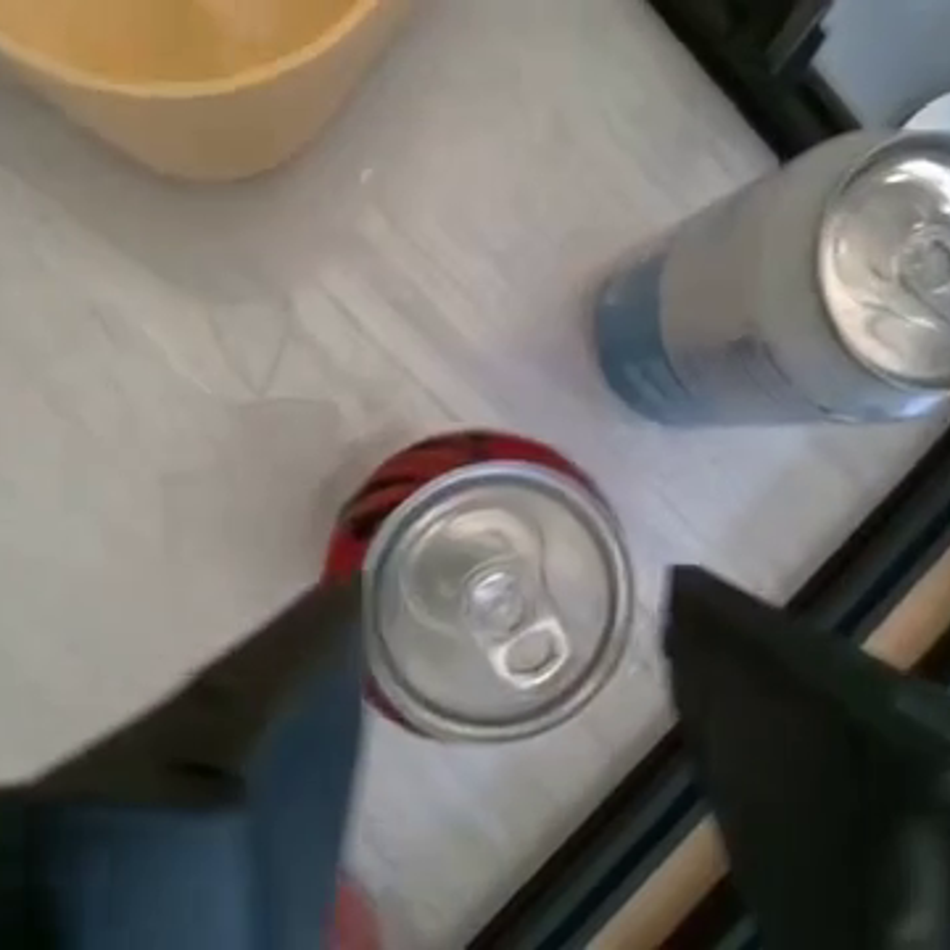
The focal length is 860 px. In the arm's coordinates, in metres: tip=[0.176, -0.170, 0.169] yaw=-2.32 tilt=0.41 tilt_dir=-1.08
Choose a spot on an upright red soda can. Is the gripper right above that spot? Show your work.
Upright red soda can: pixel (494, 592)
Where the gripper would land: (475, 589)
Offset right in the image ≈ 0.004 m
Offset up in the image ≈ -0.001 m
Image right, in the arm's axes = (cos(yaw), sin(yaw)) = (cos(-2.32), sin(-2.32)) = (-0.681, -0.732)
Image up, in the arm's axes = (-sin(yaw), cos(yaw)) = (0.732, -0.681)
Move = offset right * image right + offset up * image up = 0.004 * (-0.681, -0.732) + (-0.001) * (0.732, -0.681) = (-0.003, -0.002) m
Goal = tip + move = (0.176, -0.170) + (-0.003, -0.002) = (0.173, -0.172) m
Length of the move = sqrt((-0.003)^2 + (-0.002)^2) = 0.004 m
Lined up (within 0.02 m)? 0.004 < 0.02, so yes
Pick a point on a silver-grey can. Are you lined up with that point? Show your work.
Silver-grey can: pixel (869, 278)
Where the gripper would land: (475, 589)
Offset right in the image ≈ 0.086 m
Offset up in the image ≈ 0.061 m
Image right, in the arm's axes = (cos(yaw), sin(yaw)) = (cos(-2.32), sin(-2.32)) = (-0.681, -0.732)
Image up, in the arm's axes = (-sin(yaw), cos(yaw)) = (0.732, -0.681)
Move = offset right * image right + offset up * image up = 0.086 * (-0.681, -0.732) + 0.061 * (0.732, -0.681) = (-0.014, -0.104) m
Goal = tip + move = (0.176, -0.170) + (-0.014, -0.104) = (0.162, -0.274) m
Length of the move = sqrt((-0.014)^2 + (-0.104)^2) = 0.105 m
Lined up (within 0.02 m)? 0.105 >= 0.02, so no
